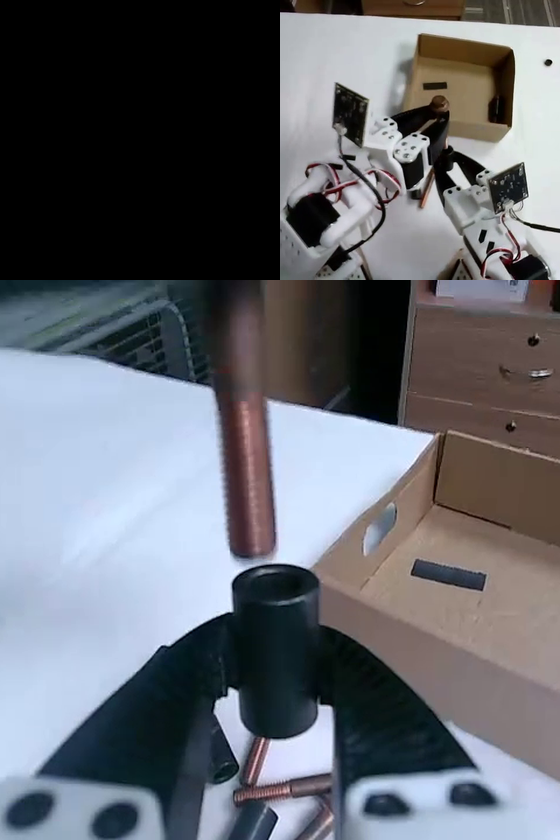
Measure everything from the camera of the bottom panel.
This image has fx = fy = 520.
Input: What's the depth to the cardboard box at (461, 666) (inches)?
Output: about 10.2 in
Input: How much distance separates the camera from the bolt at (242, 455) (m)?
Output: about 0.104 m
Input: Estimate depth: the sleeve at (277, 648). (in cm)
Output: about 12.2 cm
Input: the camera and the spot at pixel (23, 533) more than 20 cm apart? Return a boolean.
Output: true
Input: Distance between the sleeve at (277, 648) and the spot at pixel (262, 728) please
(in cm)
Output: about 2.5 cm
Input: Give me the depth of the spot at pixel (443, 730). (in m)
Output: about 0.095 m
